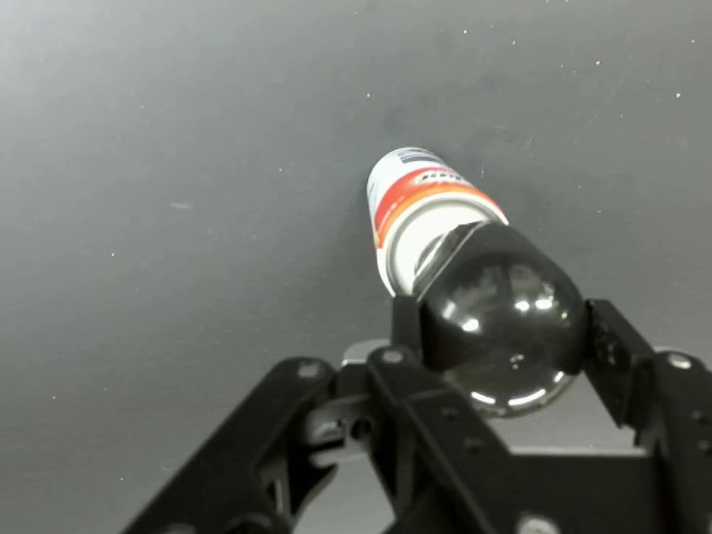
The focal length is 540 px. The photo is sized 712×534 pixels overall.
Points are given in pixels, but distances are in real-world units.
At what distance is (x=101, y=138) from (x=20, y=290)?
111mm

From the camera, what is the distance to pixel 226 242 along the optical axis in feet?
1.137

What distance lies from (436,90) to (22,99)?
0.231m

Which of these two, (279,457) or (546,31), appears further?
(546,31)

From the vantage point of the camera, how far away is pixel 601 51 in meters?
0.311

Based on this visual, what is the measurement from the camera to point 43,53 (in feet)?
1.022

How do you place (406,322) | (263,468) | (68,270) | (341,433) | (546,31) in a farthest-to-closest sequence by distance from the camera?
(68,270) > (546,31) > (406,322) > (341,433) > (263,468)

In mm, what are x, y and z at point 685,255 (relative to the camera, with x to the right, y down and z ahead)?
(225, -8, 354)

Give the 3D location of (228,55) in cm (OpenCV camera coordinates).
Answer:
(-7.0, -11.8, 31.1)

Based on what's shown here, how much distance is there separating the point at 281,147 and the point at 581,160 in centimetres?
18.5

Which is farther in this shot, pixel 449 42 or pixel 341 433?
pixel 449 42

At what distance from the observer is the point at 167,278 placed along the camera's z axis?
1.162ft

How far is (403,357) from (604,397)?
6.2 centimetres

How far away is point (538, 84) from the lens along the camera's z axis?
31.7 cm

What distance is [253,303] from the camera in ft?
1.183

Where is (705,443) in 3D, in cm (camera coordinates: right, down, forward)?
(5.8, 2.9, 8.5)

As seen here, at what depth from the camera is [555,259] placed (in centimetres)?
35.3

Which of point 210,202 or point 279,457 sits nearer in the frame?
point 279,457

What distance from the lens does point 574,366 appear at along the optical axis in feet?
0.496

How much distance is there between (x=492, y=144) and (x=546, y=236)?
0.072m

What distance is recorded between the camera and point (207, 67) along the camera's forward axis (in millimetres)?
314

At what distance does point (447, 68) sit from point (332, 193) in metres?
0.100

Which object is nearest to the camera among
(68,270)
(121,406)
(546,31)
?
(546,31)
